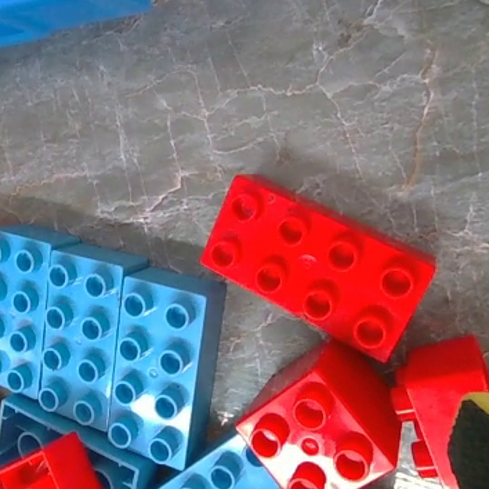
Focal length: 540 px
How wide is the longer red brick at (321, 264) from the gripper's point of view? Around 0.033 m, I'd say.
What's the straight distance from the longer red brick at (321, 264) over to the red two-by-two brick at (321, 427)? It's about 0.045 m.
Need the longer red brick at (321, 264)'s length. 0.063 m or so.
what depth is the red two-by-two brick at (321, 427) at About 0.145 m.
